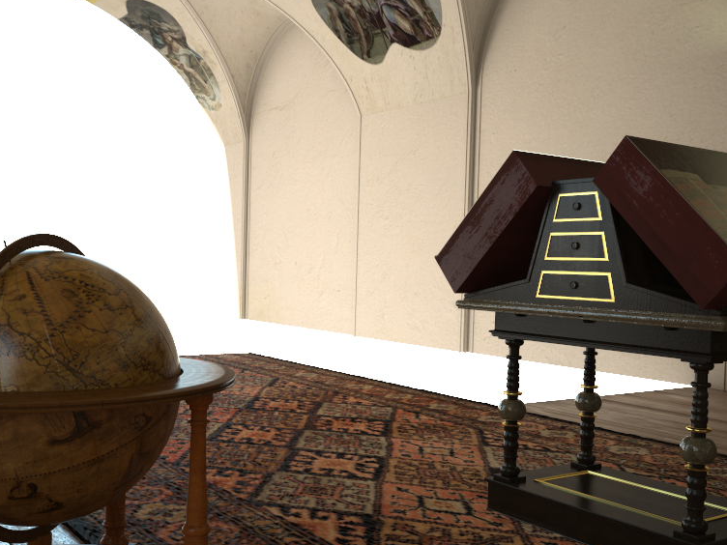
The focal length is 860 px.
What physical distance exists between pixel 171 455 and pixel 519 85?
9.03 metres

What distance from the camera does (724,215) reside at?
11.7 feet

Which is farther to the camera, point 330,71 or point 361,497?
point 330,71

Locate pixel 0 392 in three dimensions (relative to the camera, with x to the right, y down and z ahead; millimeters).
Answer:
(-1011, 336, 2392)

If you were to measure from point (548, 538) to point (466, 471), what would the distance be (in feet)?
4.60

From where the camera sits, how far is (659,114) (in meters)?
11.0

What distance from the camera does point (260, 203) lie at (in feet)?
64.8

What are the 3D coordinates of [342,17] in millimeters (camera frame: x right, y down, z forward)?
(-365, -4491, 15271)

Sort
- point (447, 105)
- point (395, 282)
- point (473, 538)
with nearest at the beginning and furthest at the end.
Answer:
point (473, 538) → point (447, 105) → point (395, 282)

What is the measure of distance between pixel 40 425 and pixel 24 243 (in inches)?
24.4

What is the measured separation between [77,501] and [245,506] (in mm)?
2146

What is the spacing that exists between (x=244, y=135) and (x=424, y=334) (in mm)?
8013

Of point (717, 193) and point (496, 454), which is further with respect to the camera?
point (496, 454)

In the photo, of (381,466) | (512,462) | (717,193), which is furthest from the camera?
(381,466)

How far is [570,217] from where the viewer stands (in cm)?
415

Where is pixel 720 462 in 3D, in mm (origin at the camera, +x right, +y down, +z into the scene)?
(2559, 1360, 6071)

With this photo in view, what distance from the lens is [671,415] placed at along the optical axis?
823 centimetres

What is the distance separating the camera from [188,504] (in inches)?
109

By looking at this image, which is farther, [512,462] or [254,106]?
[254,106]

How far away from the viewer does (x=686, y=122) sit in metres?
10.6

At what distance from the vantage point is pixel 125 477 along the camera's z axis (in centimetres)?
270

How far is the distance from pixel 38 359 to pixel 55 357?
0.16ft

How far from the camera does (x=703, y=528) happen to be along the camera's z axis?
371 centimetres
